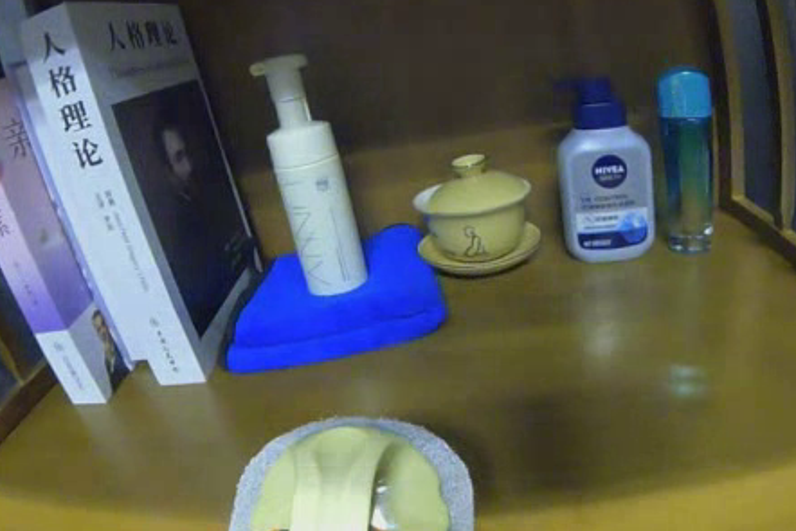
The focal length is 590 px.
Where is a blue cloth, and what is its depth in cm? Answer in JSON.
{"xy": [294, 330], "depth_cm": 35.3}
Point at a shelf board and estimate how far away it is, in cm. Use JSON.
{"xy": [694, 438], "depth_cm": 21.6}
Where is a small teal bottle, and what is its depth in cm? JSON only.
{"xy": [687, 105], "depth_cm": 30.7}
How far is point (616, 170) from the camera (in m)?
0.342
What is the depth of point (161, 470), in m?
0.286
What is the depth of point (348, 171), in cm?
46.4
